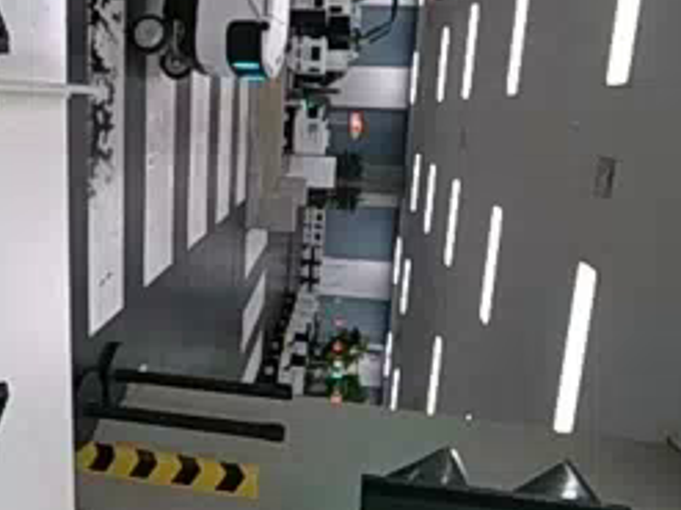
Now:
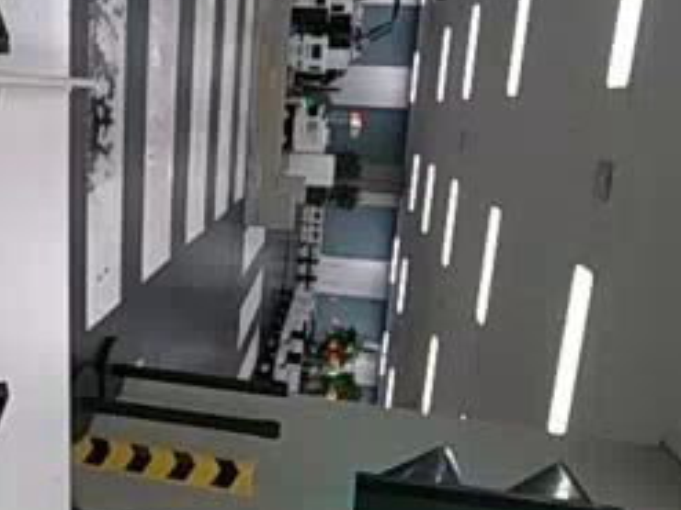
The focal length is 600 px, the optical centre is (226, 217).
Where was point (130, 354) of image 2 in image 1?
[134, 359]
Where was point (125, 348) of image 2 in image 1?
[128, 354]
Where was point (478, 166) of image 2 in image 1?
[479, 166]
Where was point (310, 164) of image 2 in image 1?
[311, 165]
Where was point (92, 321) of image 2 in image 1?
[95, 327]
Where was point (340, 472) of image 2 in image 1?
[346, 475]
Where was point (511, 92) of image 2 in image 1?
[511, 91]
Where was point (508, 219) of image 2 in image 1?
[510, 218]
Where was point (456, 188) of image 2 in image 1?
[457, 188]
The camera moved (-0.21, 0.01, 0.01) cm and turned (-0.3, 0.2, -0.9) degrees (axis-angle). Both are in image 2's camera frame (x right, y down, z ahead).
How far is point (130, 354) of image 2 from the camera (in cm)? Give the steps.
In image 1: (134, 359)
Lens distortion: small
With the camera's turn undone = (134, 359) rotated by (0.3, -0.2, 0.9) degrees = (130, 354)
Shift in x = 130 - 130 = 0 px, too small to triangulate
Depth by eye: about 329.0 cm
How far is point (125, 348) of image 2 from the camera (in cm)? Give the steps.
In image 1: (128, 354)
Lens distortion: small
With the camera's turn undone = (128, 354) rotated by (0.3, -0.2, 0.9) degrees = (124, 349)
Shift in x = 124 - 125 = -1 px, too small to triangulate
Depth by eye: about 322.7 cm
